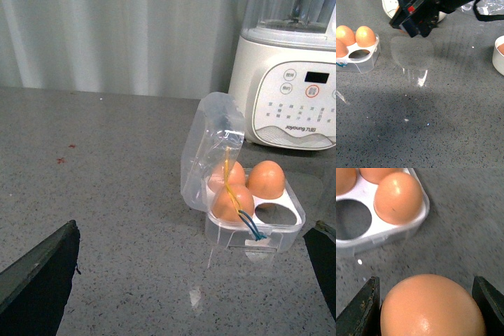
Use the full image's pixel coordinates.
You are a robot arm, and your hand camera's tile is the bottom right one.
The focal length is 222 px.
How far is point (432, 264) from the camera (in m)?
0.212
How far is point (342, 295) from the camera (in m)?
0.187
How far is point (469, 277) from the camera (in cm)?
21.2
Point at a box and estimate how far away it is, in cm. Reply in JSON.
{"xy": [371, 238], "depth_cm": 17.9}
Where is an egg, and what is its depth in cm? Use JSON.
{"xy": [431, 321], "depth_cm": 7.3}
